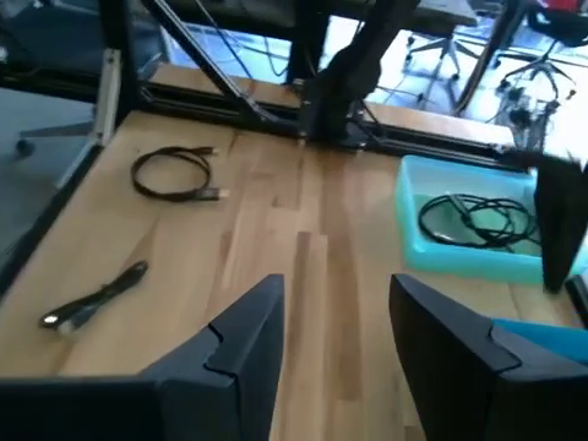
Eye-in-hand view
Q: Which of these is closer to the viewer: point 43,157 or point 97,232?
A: Point 97,232 is the nearer one.
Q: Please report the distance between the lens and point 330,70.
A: Close to 642mm.
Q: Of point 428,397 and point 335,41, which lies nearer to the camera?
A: Point 428,397 is closest.
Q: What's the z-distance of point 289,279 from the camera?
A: Maybe 518mm.
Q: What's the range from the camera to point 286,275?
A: It's about 521mm away.
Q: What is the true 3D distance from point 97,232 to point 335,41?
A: 748mm
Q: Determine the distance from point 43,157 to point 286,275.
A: ~1711mm
